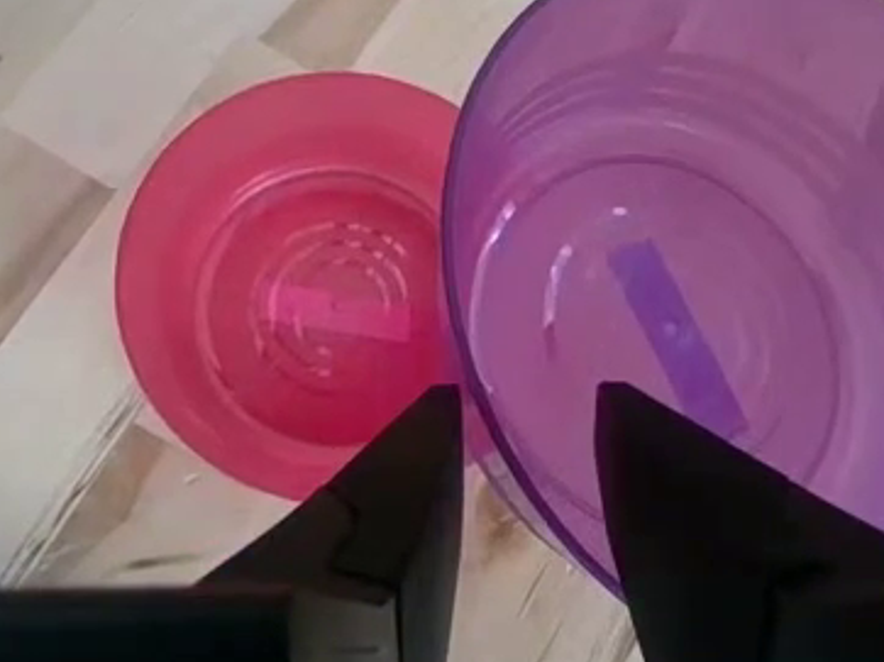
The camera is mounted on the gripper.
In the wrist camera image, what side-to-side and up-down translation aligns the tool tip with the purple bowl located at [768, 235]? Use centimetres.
right 5.2 cm and up 0.7 cm
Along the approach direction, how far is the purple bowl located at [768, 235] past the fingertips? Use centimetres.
approximately 6.3 cm
